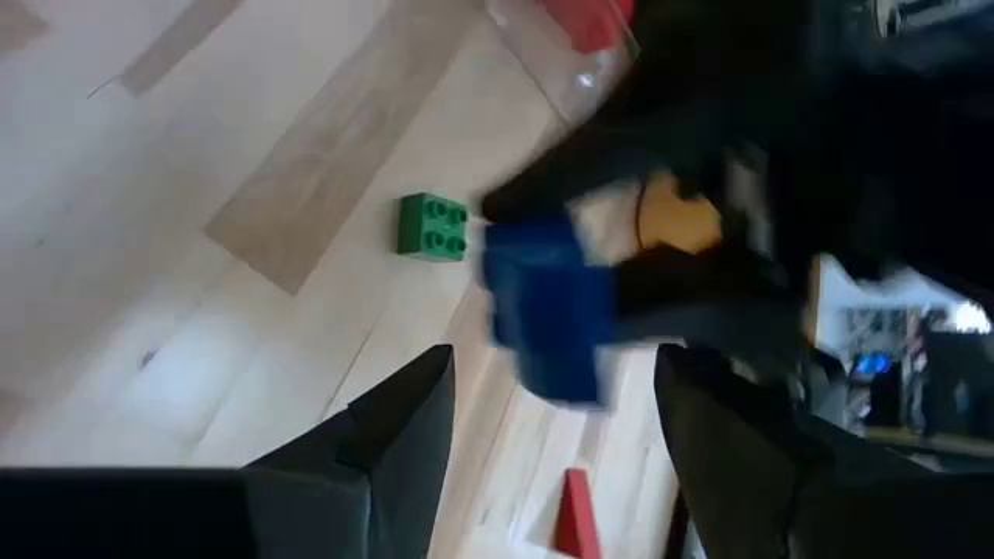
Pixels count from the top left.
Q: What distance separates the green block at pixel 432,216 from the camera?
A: 26.4 centimeters
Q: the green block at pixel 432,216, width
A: 3.5 centimeters
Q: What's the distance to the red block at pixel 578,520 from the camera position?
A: 37.3 centimeters
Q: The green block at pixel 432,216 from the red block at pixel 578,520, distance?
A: 25.5 centimeters
